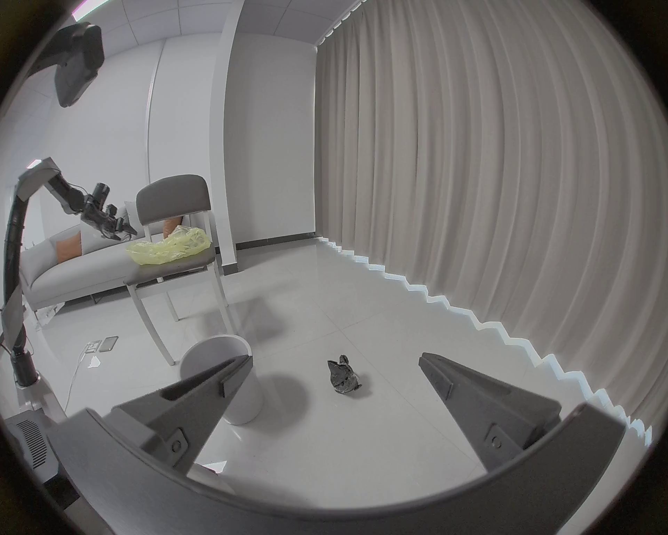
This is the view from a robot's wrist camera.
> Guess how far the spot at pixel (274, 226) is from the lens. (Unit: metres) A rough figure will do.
Depth: 2.2 metres.
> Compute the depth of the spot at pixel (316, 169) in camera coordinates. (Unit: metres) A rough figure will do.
I'd say 2.2 metres.
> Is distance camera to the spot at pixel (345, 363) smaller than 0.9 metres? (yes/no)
Yes.
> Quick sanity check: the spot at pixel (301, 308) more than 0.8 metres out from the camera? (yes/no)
Yes.
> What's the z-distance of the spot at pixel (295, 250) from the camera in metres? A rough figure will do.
Roughly 2.1 metres.
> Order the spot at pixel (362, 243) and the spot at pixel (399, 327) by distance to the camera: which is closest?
The spot at pixel (399, 327) sits closer.
